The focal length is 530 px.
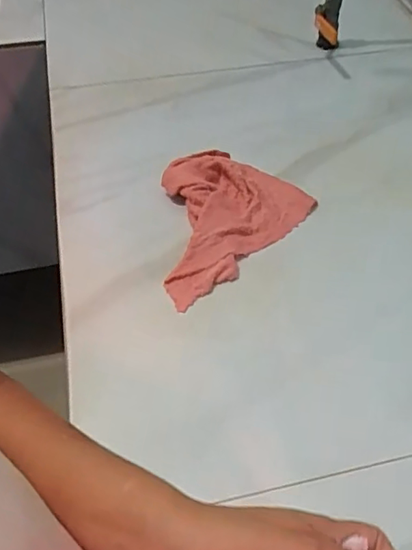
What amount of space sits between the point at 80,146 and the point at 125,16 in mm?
489

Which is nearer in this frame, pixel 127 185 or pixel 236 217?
pixel 236 217

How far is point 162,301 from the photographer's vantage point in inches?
20.56

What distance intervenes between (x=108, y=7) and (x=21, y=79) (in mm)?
330

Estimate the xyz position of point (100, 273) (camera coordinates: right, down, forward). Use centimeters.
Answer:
(-10.8, -0.1, 54.1)

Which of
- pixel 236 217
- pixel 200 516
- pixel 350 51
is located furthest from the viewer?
pixel 350 51

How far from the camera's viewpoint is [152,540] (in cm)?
27.3

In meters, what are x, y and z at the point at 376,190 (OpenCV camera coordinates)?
(0.206, -0.102, 0.630)

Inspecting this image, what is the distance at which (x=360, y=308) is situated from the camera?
516 mm

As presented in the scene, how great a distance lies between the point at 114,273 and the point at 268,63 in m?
0.48

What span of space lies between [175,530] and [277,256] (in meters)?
0.34

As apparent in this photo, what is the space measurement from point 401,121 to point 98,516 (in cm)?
66.4

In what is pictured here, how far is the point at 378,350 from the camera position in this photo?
1.609ft

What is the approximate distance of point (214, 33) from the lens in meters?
0.91

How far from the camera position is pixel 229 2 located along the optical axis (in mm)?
1062

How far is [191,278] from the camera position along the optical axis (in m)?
0.54

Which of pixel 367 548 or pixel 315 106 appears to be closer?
pixel 367 548

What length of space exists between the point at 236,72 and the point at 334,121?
0.18 m

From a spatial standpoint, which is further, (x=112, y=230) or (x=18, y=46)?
(x=18, y=46)

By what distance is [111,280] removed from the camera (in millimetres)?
535

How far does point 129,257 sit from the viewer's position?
559 mm

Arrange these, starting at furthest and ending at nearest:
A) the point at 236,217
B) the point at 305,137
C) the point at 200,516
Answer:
the point at 305,137 > the point at 236,217 > the point at 200,516

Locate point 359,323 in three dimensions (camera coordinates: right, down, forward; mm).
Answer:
(150, 48, 507)
